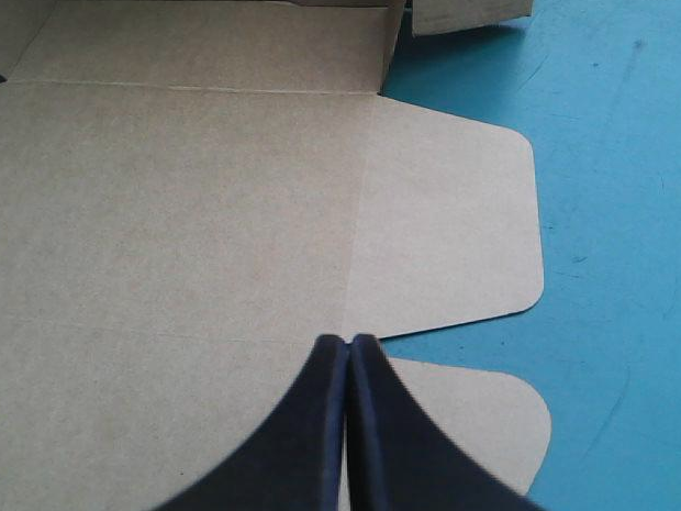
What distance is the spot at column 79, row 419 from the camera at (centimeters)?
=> It's 26.0 centimeters away.
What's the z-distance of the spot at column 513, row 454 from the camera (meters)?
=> I'd estimate 0.238 meters.
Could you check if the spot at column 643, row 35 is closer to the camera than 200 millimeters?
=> Nope
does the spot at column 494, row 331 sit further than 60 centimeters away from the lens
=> Nope
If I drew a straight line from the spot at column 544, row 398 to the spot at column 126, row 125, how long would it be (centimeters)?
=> Approximately 30.0 centimeters.
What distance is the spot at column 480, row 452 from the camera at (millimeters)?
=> 240 millimeters, roughly.
